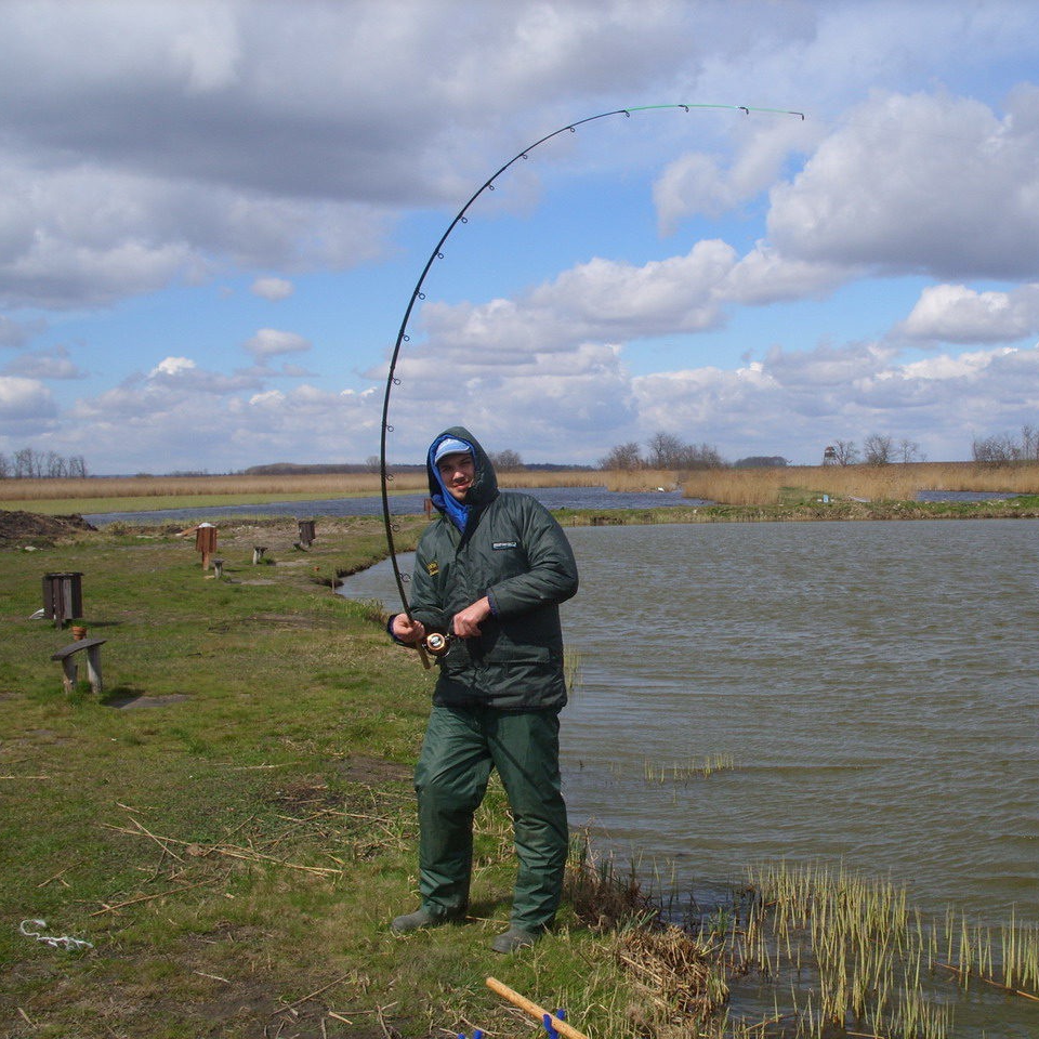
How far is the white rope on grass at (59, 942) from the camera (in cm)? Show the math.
Edges: (20, 921), (87, 948)
Actual size ≈ 34.4 cm
Size in the image = √((87 − 20)² + (948 − 921)²) = 72 px
Focal length ≈ 1060 px
Distance from the camera = focal length × actual size / size in the image = 1060 × 34.4 / 72 = 506.4 cm
